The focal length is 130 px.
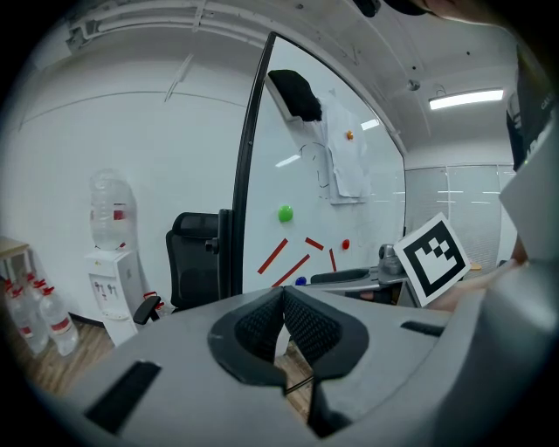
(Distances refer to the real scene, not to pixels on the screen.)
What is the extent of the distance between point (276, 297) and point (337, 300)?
0.147 ft

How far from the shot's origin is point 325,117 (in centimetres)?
27.2

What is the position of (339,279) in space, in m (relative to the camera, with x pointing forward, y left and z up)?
(0.187, -0.091, -0.090)

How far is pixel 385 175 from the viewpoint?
512 millimetres

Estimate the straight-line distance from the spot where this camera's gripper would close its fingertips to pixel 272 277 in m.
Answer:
0.142

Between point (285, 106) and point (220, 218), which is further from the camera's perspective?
point (285, 106)

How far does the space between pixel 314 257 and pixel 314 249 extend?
2.0cm

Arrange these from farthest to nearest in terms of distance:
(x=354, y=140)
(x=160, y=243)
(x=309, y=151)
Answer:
(x=160, y=243) > (x=354, y=140) > (x=309, y=151)

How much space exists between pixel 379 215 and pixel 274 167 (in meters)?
0.499

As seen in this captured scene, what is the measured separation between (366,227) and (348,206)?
14.2 centimetres

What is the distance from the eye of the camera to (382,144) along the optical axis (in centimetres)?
49.7

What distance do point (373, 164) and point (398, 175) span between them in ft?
1.526

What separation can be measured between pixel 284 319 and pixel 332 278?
122mm

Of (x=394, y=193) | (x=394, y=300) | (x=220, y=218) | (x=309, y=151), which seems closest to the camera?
(x=394, y=300)

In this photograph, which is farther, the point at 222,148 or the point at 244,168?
the point at 222,148

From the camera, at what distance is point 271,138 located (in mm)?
216

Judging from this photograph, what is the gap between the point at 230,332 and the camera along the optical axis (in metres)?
0.047

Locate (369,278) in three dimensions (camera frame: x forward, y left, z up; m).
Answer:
(0.129, -0.101, -0.065)

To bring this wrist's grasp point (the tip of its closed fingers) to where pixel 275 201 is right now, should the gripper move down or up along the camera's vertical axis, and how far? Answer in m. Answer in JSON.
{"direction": "up", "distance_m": 0.092}

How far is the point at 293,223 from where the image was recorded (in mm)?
256

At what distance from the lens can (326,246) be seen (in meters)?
0.310

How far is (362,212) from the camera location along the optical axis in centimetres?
39.7

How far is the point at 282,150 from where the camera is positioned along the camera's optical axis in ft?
0.755

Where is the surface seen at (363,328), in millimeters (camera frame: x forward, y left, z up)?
(45, -38, -49)

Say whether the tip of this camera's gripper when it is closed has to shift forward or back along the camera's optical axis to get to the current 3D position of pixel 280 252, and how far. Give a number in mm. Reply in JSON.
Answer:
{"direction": "forward", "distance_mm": 136}

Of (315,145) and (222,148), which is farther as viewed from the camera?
(222,148)

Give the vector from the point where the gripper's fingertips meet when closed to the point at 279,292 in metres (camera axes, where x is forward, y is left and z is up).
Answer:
(-0.013, 0.009, -0.002)
